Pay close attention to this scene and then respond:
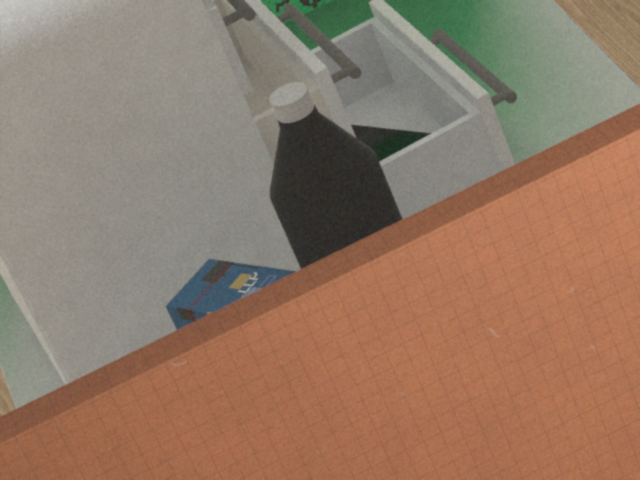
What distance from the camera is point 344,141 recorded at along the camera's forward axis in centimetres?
187.8

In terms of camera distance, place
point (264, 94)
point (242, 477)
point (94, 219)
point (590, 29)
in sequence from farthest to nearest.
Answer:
point (590, 29), point (264, 94), point (94, 219), point (242, 477)

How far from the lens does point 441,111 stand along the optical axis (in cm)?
230.3

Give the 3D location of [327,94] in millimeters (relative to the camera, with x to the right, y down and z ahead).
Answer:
(6, -124, 2130)

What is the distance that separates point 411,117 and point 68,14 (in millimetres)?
472

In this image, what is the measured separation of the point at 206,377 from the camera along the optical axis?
1.152m

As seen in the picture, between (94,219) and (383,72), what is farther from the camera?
(383,72)

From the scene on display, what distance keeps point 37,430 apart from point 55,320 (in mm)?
978

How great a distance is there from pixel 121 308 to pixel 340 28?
56.0 cm

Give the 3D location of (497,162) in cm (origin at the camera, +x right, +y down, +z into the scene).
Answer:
(15.8, -6.9, 222.6)

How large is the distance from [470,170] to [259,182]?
0.678ft

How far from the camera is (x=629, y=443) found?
4.079ft

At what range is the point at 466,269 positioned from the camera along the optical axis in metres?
1.167

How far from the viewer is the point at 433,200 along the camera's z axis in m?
2.218

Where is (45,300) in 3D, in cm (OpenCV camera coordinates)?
(-23.0, 5.1, 210.0)

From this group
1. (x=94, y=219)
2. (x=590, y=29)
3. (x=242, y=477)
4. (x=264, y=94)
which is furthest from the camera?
(x=590, y=29)

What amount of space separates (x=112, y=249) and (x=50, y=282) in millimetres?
59

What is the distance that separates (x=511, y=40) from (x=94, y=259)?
1.800 ft

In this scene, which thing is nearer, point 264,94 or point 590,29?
point 264,94

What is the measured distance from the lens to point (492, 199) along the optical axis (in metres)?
1.155

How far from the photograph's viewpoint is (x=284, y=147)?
187.4cm

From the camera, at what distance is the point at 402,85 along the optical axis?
2.403 meters
